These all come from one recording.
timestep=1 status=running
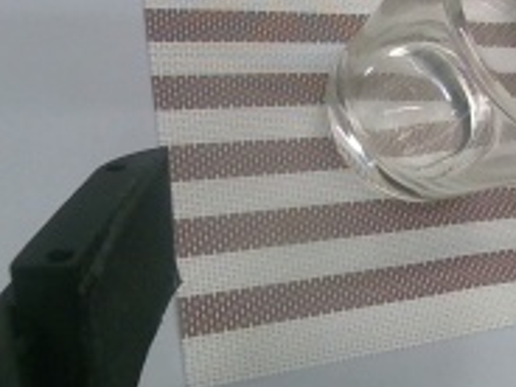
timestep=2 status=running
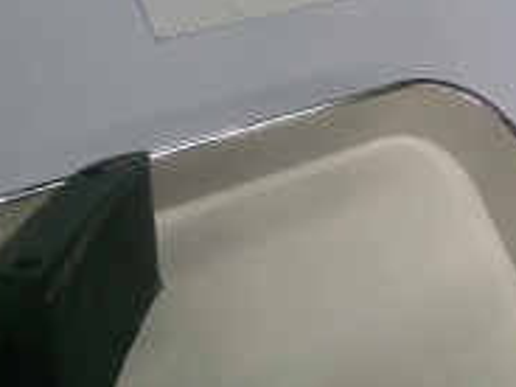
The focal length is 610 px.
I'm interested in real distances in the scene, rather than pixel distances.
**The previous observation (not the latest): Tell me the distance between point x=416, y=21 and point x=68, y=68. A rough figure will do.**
103 mm

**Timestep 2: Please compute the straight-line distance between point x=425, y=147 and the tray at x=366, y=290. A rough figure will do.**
43 mm

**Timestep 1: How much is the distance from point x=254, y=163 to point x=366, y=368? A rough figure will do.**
73 mm

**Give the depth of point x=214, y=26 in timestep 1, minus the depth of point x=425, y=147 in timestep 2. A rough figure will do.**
34 mm

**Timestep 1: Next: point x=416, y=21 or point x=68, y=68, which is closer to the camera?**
point x=416, y=21

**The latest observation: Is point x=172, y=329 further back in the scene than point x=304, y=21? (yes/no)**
no

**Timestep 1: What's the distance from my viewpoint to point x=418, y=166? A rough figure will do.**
198 mm

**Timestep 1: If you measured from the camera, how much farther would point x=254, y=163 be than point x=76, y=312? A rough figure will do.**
122 mm

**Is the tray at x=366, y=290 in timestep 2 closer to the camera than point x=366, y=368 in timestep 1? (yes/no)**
yes

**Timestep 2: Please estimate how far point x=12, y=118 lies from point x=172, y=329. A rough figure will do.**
59 mm

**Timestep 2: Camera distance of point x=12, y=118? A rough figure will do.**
140 mm

